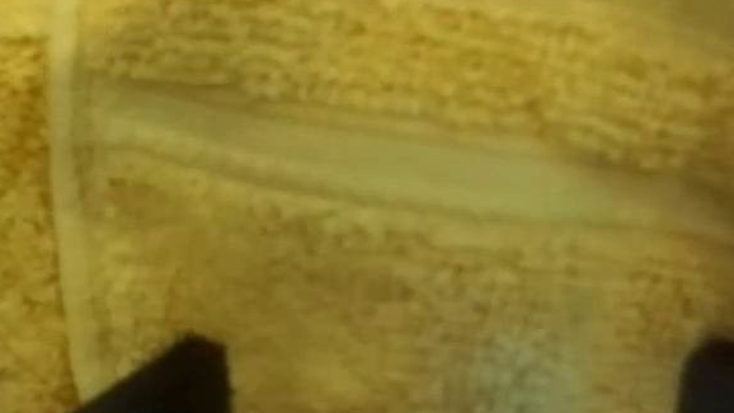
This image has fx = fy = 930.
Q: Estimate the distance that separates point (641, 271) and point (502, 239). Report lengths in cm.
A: Around 2.1 centimetres.
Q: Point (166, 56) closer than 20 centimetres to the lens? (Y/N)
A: Y.
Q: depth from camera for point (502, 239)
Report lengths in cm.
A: Around 13.5 centimetres.
